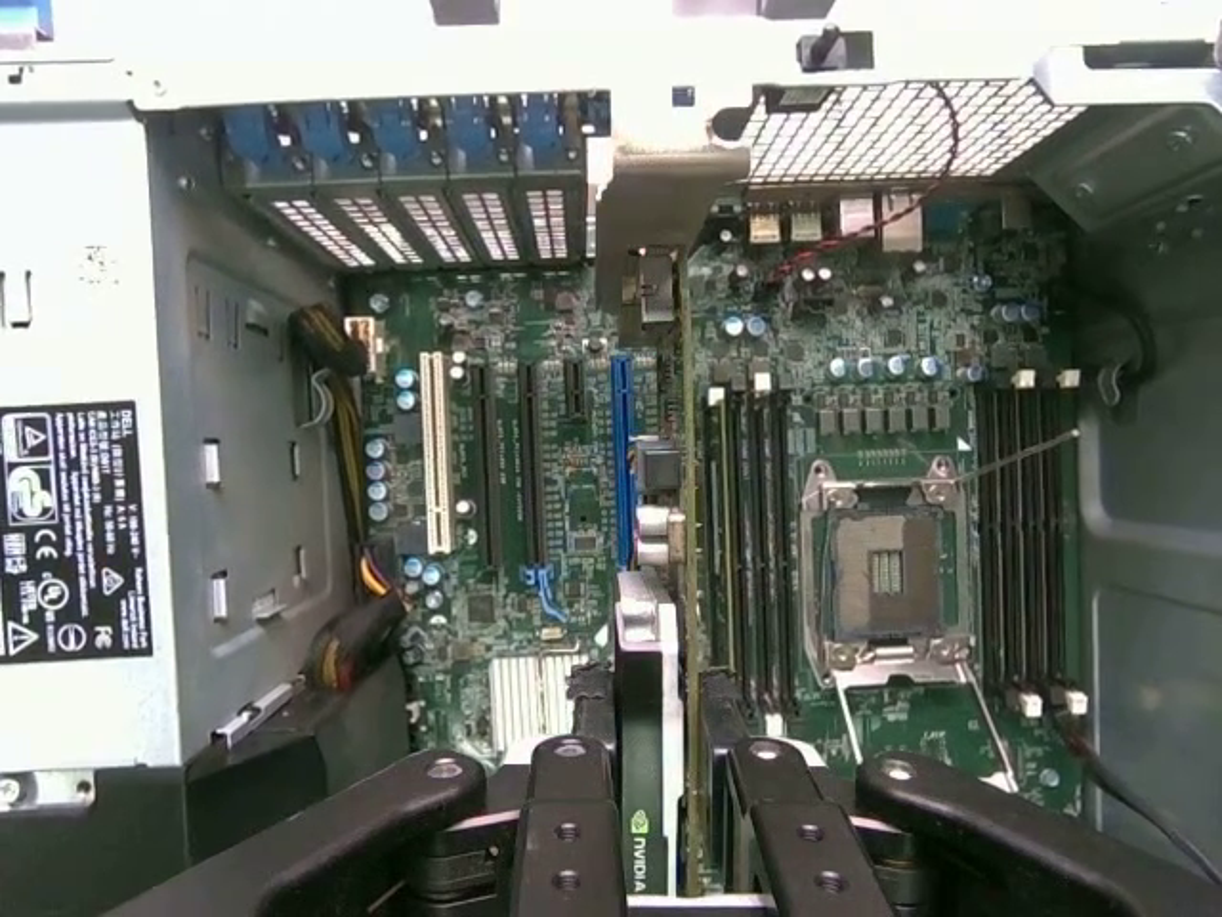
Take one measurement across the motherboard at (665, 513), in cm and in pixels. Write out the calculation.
Real span ~ 31.6 cm
Edge pixels: (369, 518), (1073, 507)
Span in pixels = sqrt((1073 - 369)**2 + (518 - 507)**2) = 704 px
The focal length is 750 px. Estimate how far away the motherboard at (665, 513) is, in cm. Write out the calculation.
Depth = focal length * real span / span in pixels = 750 * 31.6 / 704 = 33.7 cm
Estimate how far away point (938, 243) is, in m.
0.336
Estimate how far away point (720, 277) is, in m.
0.333
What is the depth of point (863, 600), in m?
0.336
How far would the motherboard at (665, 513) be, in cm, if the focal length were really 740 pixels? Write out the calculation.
Depth = focal length * real span / span in pixels = 740 * 31.6 / 704 = 33.2 cm
